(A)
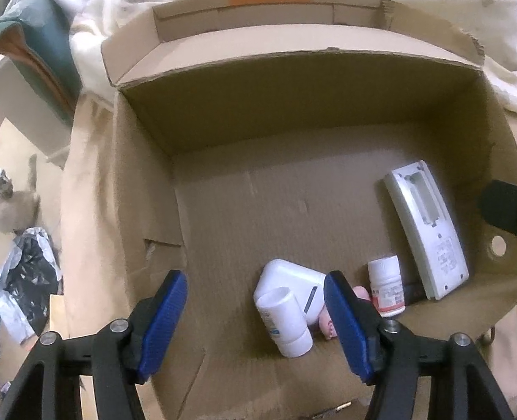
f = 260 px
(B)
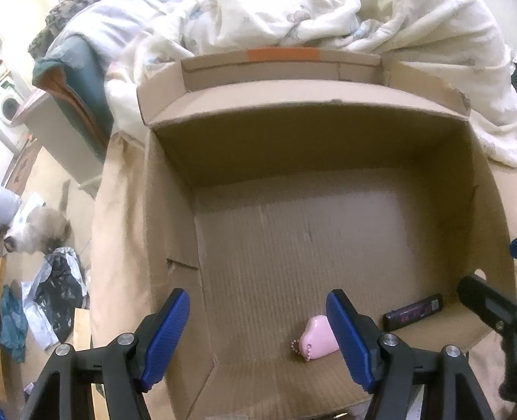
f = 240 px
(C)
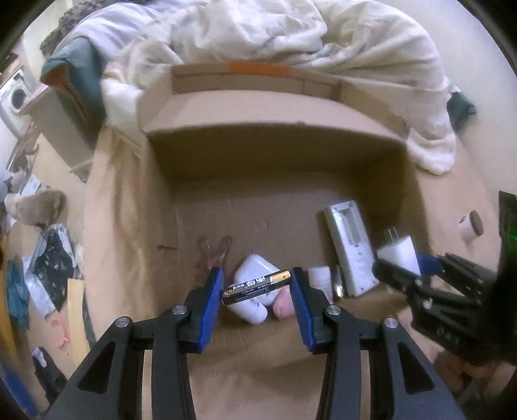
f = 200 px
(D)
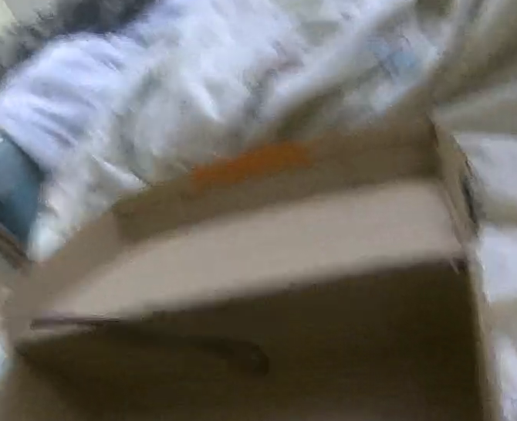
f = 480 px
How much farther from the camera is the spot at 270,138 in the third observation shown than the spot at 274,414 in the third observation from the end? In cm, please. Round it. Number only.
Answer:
7
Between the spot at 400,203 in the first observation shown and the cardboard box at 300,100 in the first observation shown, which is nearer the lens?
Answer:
cardboard box at 300,100 in the first observation shown
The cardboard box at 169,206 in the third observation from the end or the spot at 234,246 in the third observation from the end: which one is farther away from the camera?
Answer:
spot at 234,246 in the third observation from the end
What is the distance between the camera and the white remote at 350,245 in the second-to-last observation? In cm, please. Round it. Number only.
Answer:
23
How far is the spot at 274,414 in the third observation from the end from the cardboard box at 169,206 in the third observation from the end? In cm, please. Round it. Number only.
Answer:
15
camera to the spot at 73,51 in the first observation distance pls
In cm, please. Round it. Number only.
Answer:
21
